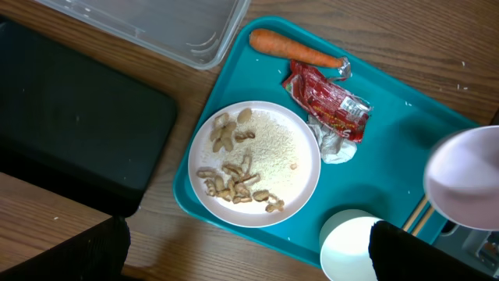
Of the red wrapper and the small white bowl @ 345,231, the object with the smaller distance to the gripper's fingertips is the red wrapper.
To get to the spot where the red wrapper @ 330,102 is, the carrot @ 269,42 should go, by the camera's axes, 8.5cm right, 7.1cm down and 2.9cm forward.
Compared with the teal tray @ 373,184, the jaws are further to the left in the image.
Moving the pink bowl @ 461,171 over to the small white bowl @ 345,231 requires a horizontal shift in the frame to the left.
Considering only the image's vertical axis, the way the pink bowl @ 461,171 lies from the red wrapper is down.
In image terms, the vertical direction the teal tray @ 373,184 must move to reach the carrot is up.
